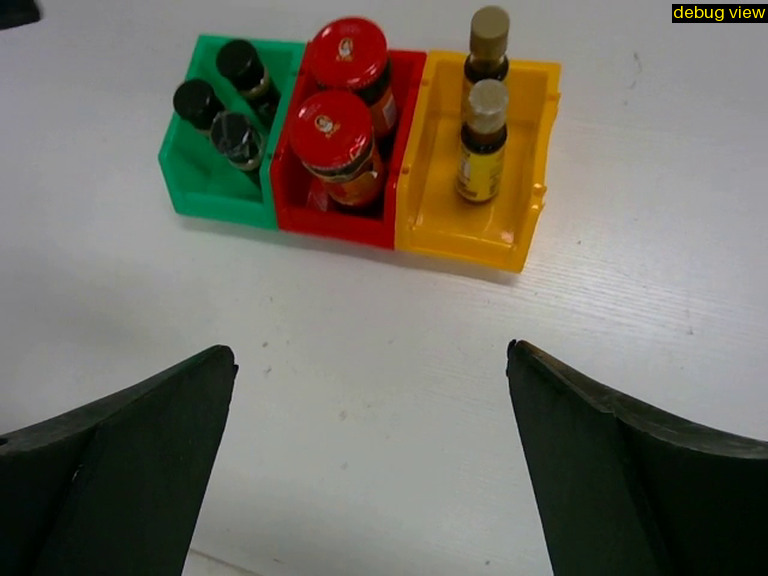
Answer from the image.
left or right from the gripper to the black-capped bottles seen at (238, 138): Left
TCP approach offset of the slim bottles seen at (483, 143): 24.0 centimeters
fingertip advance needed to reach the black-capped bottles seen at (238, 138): 28.7 centimeters
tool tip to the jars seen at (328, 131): 25.9 centimeters
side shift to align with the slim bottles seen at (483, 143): 8.1 centimeters right
